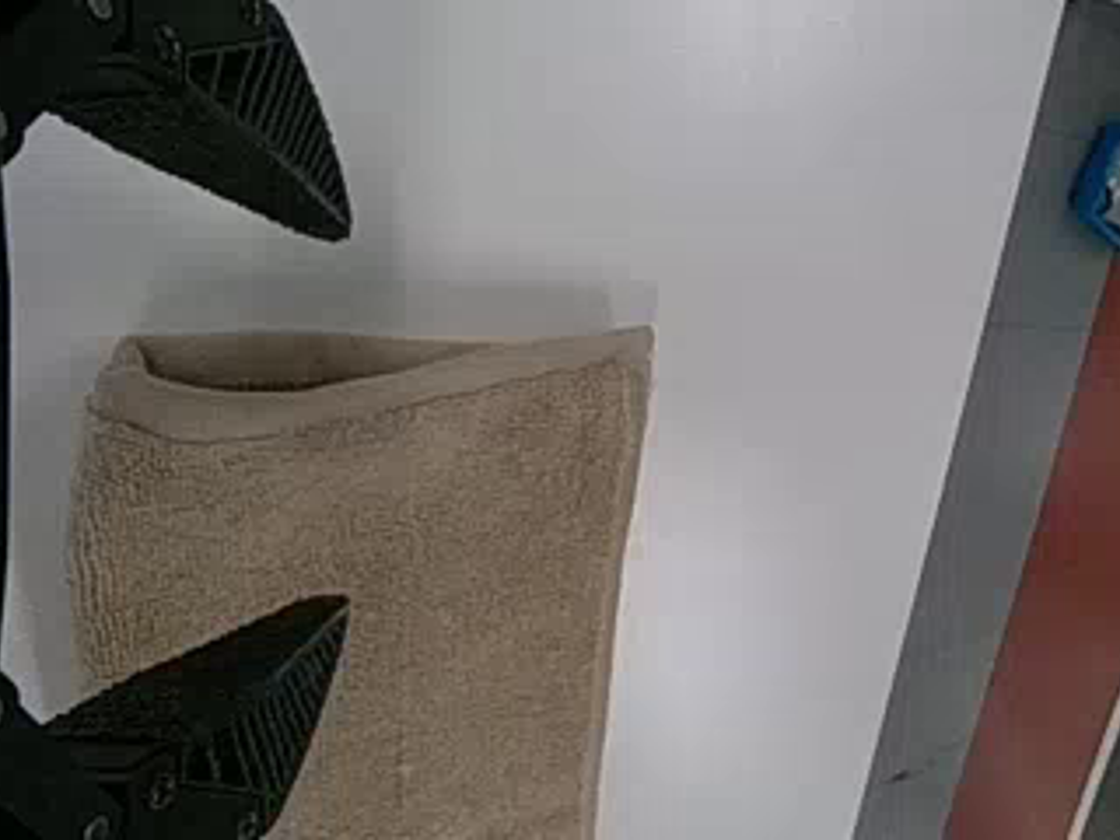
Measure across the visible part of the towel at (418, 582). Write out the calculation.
True size ≈ 17.0 cm
Endpoints: (71, 582), (617, 582)
Size in the image = 617 - 71 = 546 px
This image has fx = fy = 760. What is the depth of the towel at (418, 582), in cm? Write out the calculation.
Distance = focal length · true size / size in the image = 760 · 17.0 / 546 = 23.7 cm
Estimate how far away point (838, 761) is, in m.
0.408
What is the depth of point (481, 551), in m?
0.261
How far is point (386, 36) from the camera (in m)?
0.199
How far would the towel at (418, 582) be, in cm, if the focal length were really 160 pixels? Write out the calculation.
Distance = focal length · true size / size in the image = 160 · 17.0 / 546 = 5.0 cm
